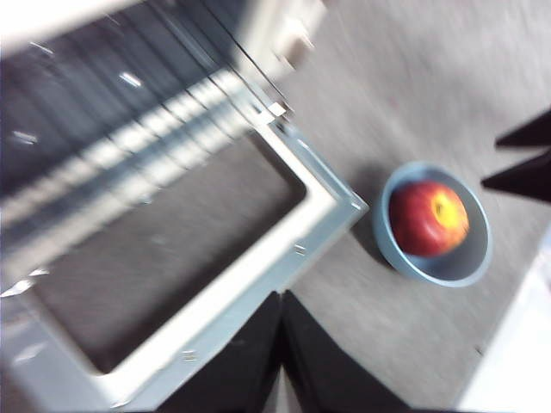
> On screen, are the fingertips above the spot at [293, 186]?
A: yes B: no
B: no
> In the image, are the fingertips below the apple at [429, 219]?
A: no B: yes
B: yes
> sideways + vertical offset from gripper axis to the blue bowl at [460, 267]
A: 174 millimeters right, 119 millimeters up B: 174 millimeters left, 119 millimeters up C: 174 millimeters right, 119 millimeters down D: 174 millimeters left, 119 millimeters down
C: 174 millimeters right, 119 millimeters down
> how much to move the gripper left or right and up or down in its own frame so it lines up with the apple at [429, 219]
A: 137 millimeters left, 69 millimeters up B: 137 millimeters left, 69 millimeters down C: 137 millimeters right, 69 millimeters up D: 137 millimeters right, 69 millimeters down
D: 137 millimeters right, 69 millimeters down
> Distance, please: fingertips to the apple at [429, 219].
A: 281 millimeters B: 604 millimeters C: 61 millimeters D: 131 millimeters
A: 281 millimeters
